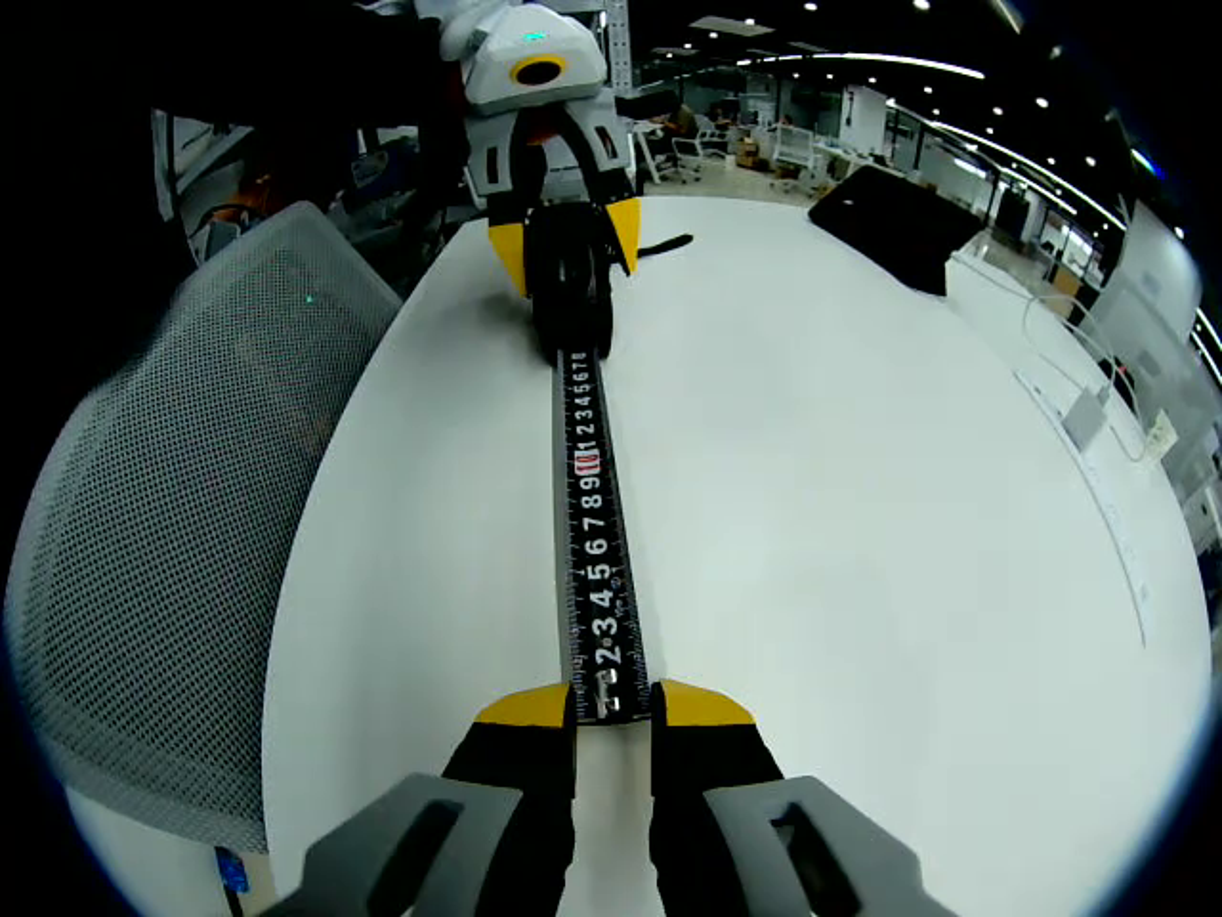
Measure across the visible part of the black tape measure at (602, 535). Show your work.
True size ~ 2.3 cm
Edge pixels: (562, 541), (625, 532)
Size in pixels = sqrt((625 - 562)**2 + (541 - 532)**2) = 64 px
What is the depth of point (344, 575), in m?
0.15
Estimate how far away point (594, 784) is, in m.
0.11
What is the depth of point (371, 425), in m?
0.21
